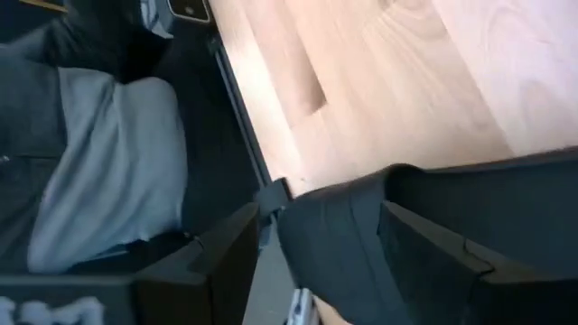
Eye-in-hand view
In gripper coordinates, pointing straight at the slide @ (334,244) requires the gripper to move down.
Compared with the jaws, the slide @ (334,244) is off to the right.
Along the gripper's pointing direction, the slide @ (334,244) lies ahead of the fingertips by 2.1 inches.
